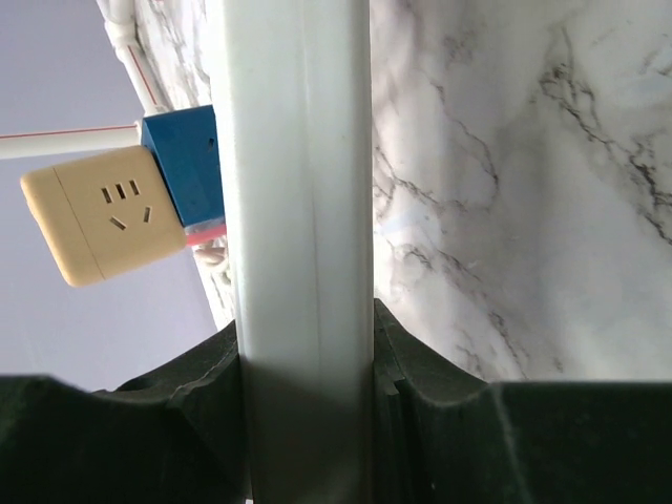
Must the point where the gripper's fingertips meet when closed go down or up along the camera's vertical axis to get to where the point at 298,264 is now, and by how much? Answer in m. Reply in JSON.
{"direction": "up", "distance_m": 0.017}

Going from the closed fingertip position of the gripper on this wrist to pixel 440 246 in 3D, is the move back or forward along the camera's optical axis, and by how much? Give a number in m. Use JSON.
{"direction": "forward", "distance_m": 0.043}

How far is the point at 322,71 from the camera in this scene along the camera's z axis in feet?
0.250

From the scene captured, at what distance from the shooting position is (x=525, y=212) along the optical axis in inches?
5.95

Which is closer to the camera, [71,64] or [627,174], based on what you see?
[627,174]

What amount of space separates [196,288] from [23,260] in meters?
0.231

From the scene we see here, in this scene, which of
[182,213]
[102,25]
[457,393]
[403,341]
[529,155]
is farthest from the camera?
[102,25]

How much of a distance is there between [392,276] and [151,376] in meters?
0.164

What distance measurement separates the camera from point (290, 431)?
0.303ft

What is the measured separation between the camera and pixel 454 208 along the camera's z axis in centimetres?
17.9

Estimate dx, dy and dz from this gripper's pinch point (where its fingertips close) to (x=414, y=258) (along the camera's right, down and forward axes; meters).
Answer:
(0.045, -0.018, 0.061)

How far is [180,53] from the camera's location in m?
0.442

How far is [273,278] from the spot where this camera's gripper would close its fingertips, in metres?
0.066

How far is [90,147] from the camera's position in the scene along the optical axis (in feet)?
1.532

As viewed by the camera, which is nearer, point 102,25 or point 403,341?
point 403,341

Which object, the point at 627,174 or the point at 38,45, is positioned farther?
the point at 38,45

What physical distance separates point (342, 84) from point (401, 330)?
6.3cm

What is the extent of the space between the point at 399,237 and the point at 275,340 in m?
0.138

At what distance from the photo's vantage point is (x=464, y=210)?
0.572 feet

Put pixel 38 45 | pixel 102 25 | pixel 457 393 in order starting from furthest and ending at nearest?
pixel 102 25 > pixel 38 45 > pixel 457 393

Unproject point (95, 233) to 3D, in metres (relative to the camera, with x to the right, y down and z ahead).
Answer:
(-0.112, -0.011, 0.188)

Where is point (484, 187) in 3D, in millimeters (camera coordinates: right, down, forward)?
(58, -28, 163)

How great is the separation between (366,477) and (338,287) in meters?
0.048

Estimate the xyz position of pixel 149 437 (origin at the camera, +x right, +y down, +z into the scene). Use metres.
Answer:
(-0.023, 0.022, 0.051)

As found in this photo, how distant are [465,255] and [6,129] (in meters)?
0.690

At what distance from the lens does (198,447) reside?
6.6 centimetres

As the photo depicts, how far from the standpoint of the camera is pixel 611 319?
0.443ft
